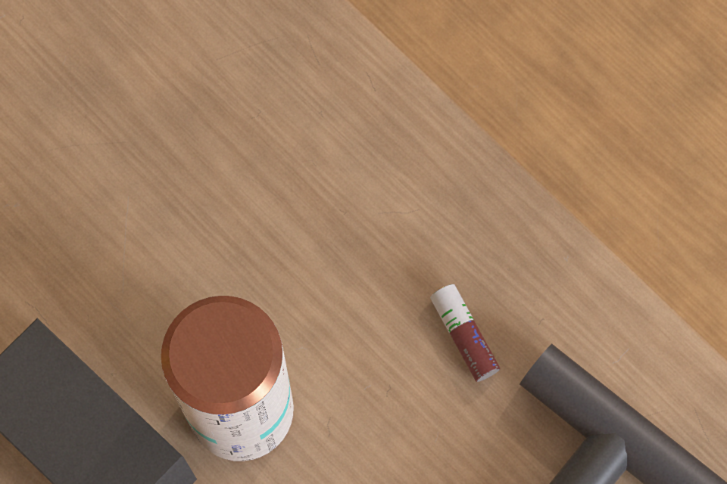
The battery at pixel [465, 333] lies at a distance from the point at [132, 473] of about 0.19 m.
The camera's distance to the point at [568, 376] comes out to 0.84 m.
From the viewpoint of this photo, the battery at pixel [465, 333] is 0.86 m away.
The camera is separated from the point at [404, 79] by 0.92 m.
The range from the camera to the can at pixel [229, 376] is 0.73 m.
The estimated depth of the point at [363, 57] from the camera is 0.92 m.
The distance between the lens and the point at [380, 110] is 0.91 m.
